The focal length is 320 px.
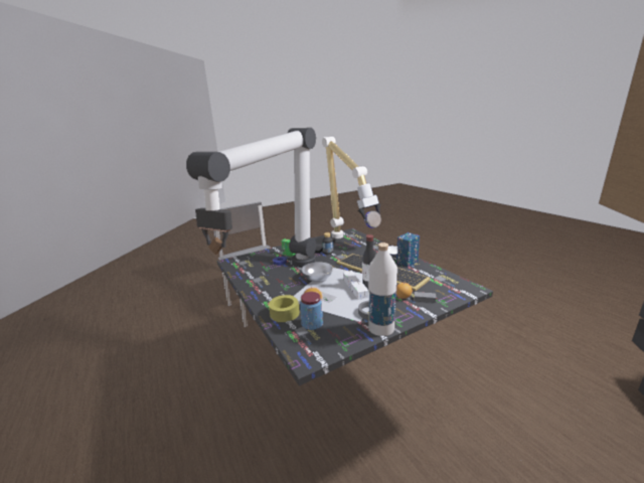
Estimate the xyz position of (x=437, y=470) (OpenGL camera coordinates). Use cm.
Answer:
(51.2, -101.7, -143.5)

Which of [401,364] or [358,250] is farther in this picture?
[401,364]

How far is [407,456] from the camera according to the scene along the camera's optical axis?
150.0cm

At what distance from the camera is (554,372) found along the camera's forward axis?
1932 millimetres

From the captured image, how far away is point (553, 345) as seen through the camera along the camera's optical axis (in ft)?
7.062

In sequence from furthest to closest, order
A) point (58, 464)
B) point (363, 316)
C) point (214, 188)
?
point (58, 464)
point (363, 316)
point (214, 188)

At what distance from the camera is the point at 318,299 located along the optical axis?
109.9 cm

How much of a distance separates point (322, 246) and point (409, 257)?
49.4 cm

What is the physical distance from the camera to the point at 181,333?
245.5 cm

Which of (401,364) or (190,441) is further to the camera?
(401,364)

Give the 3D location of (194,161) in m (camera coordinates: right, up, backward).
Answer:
(-0.402, 0.253, -1.020)

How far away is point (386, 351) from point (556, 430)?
3.094 ft

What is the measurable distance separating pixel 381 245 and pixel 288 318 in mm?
444

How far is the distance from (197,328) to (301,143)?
1.775m

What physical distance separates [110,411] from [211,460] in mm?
734

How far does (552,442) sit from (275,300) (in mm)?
1497

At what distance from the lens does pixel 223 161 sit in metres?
1.044

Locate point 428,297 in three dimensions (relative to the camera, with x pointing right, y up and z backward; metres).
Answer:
(0.412, -0.217, -1.254)

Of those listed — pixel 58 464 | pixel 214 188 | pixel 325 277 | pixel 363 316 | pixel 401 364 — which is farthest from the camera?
pixel 401 364

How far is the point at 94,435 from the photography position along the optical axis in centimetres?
167.4

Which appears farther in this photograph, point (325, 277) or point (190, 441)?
point (190, 441)

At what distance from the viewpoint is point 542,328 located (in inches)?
91.50

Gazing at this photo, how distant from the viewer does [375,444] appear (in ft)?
5.123
